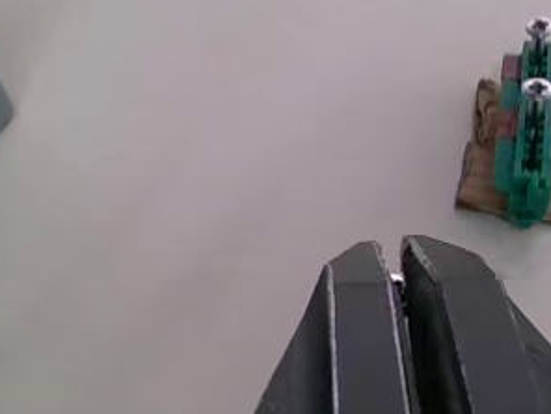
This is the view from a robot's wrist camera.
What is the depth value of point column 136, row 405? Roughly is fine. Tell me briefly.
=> Roughly 15 centimeters from the viewpoint.
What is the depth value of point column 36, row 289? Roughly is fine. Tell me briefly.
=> Roughly 17 centimeters from the viewpoint.
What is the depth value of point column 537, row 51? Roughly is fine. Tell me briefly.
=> Roughly 17 centimeters from the viewpoint.
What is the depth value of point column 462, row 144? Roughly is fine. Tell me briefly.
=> Roughly 18 centimeters from the viewpoint.
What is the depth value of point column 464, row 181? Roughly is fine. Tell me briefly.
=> Roughly 17 centimeters from the viewpoint.
